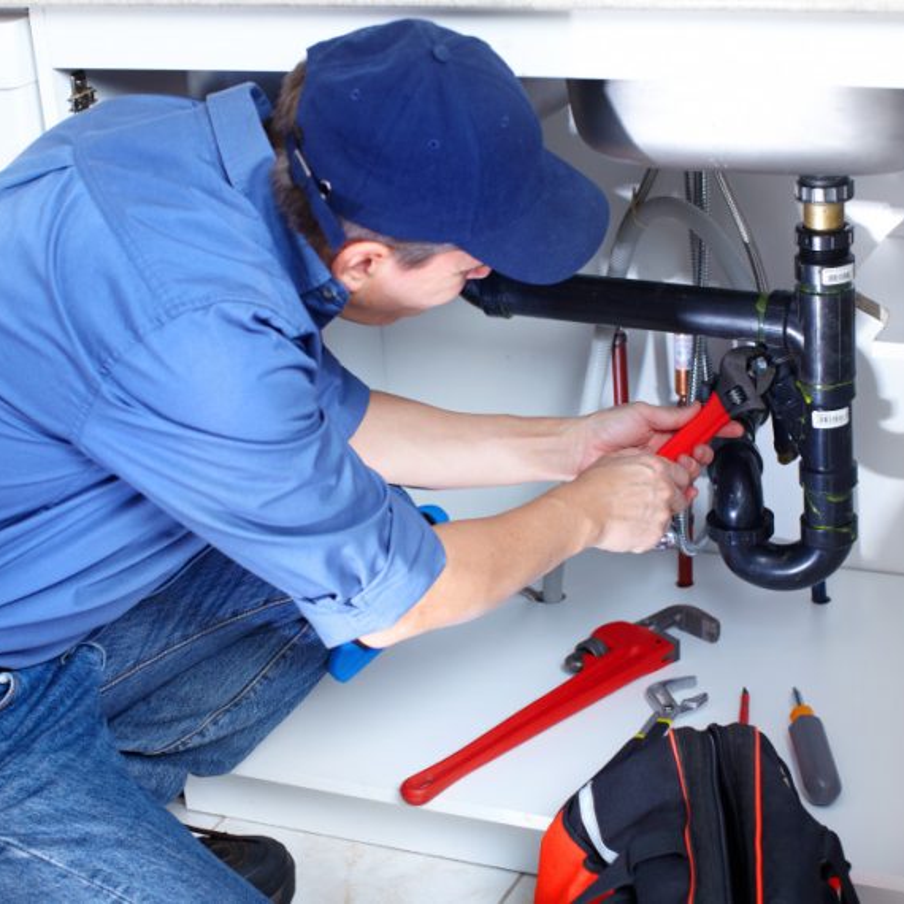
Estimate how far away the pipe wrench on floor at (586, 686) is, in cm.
168.6
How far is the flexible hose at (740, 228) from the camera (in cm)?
163.1
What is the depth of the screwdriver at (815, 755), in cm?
152.3
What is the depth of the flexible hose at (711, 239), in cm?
162.3
